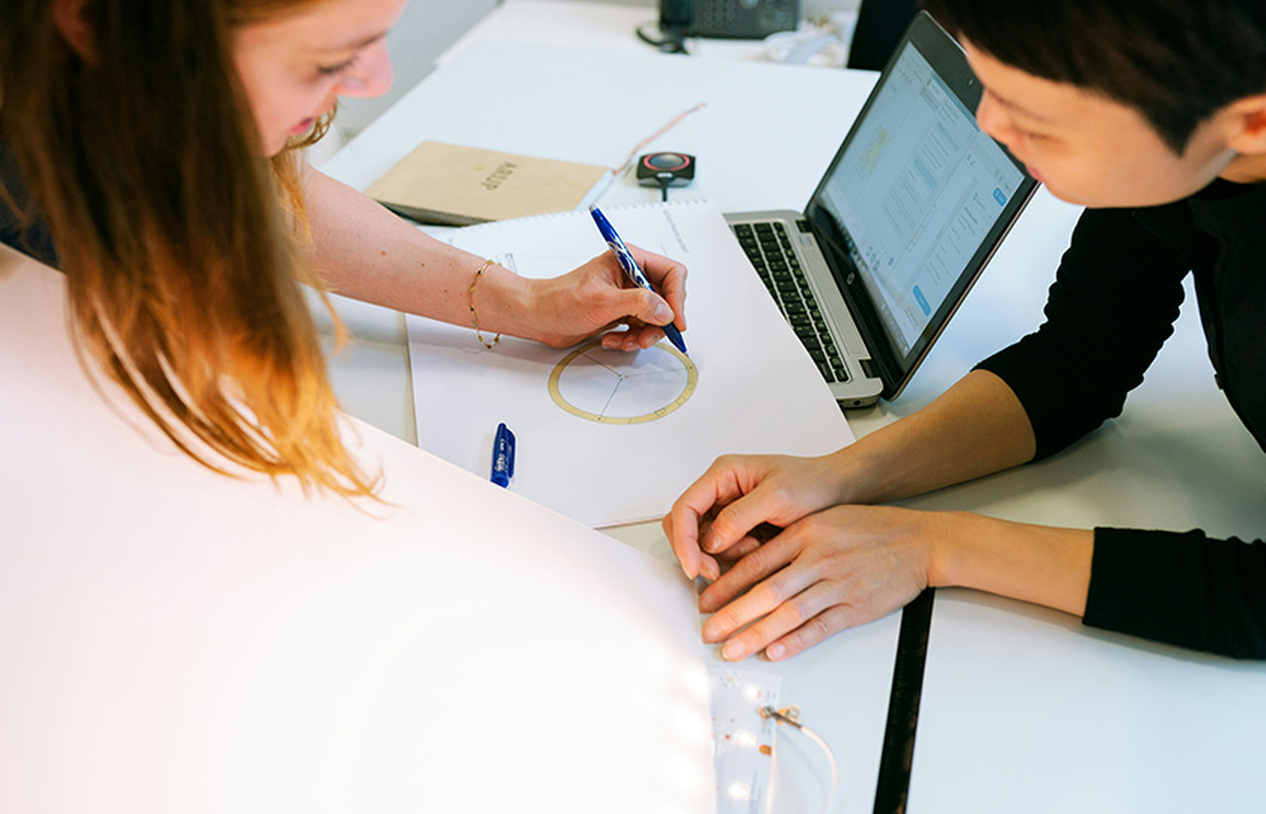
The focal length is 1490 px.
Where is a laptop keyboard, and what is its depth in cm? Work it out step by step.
Position in the image: (792, 291)
Edges: (752, 223), (841, 380)
Size in the image = √((841 − 752)² + (380 − 223)²) = 180 px
Physical size ≈ 14.6 cm
Distance from the camera = focal length × physical size ÷ size in the image = 1490 × 14.6 ÷ 180 = 120.9 cm
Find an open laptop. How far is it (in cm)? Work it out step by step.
Position in the image: (891, 223)
Edges: (828, 380), (960, 48)
Size in the image = √((960 − 828)² + (380 − 48)²) = 357 px
Physical size ≈ 27.2 cm
Distance from the camera = focal length × physical size ÷ size in the image = 1490 × 27.2 ÷ 357 = 113.5 cm
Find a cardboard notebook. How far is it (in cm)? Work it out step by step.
Position in the image: (484, 184)
Edges: (366, 190), (605, 184)
Size in the image = √((605 − 366)² + (190 − 184)²) = 239 px
Physical size ≈ 21.7 cm
Distance from the camera = focal length × physical size ÷ size in the image = 1490 × 21.7 ÷ 239 = 135.3 cm
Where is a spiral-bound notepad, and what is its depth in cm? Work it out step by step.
Position in the image: (623, 397)
Edges: (415, 385), (816, 367)
Size in the image = √((816 − 415)² + (385 − 367)²) = 401 px
Physical size ≈ 29.2 cm
Distance from the camera = focal length × physical size ÷ size in the image = 1490 × 29.2 ÷ 401 = 108.5 cm
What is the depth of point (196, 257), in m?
0.745
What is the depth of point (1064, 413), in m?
1.018
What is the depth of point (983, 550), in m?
0.926
